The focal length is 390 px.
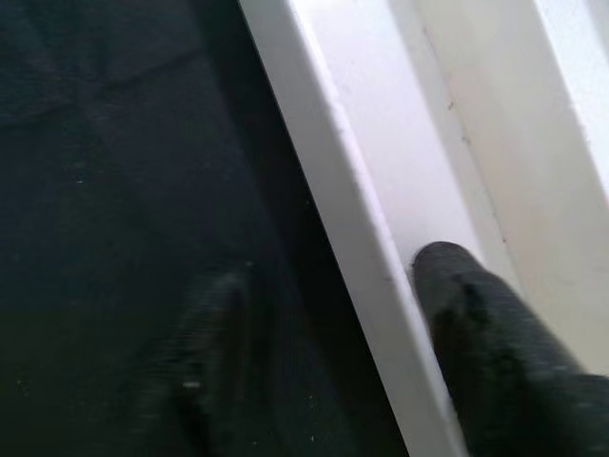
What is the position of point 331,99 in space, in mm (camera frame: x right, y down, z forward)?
(5, -24, 74)

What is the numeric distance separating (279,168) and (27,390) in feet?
0.287

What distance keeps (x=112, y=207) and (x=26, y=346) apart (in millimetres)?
40

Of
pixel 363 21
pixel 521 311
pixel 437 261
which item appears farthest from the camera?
pixel 363 21

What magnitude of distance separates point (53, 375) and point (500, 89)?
0.143 metres

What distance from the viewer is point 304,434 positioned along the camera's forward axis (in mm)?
111

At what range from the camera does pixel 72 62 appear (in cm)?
10.8

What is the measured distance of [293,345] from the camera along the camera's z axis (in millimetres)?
111

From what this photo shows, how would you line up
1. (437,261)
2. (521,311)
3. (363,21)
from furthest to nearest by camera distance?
(363,21) → (437,261) → (521,311)

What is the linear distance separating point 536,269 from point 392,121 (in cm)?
6.4

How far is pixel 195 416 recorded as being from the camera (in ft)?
0.203

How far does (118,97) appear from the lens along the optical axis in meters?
0.109

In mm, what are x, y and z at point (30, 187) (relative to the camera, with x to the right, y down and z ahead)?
(-72, -11, 102)

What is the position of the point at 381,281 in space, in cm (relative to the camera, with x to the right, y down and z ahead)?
(1.6, 1.1, 7.9)

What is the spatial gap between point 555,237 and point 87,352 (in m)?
0.131

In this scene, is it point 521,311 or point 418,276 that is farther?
point 418,276

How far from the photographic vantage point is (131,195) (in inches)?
4.20

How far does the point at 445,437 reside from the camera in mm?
75

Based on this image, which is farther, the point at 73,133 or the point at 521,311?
the point at 73,133

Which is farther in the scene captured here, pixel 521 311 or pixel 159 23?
pixel 159 23

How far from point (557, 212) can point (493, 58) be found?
0.047m

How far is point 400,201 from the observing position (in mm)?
118

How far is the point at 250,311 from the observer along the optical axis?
0.093 m
